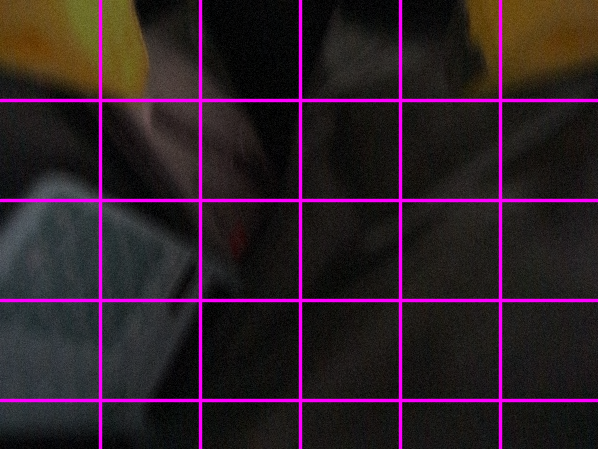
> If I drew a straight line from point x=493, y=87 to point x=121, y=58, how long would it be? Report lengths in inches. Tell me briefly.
3.3 inches or so.
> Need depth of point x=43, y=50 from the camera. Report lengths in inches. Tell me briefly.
I'd say 2.8 inches.
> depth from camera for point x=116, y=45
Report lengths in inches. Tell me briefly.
Close to 3.1 inches.
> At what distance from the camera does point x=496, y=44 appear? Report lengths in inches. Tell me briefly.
That's 2.8 inches.
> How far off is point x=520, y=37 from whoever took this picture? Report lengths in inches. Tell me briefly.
2.6 inches.
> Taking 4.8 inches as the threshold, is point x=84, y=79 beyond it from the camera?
Nope.
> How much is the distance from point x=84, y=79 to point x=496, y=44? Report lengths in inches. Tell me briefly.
I get 3.4 inches.
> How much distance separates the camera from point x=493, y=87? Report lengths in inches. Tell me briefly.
It's 3.3 inches away.
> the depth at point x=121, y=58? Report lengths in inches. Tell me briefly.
3.2 inches or so.
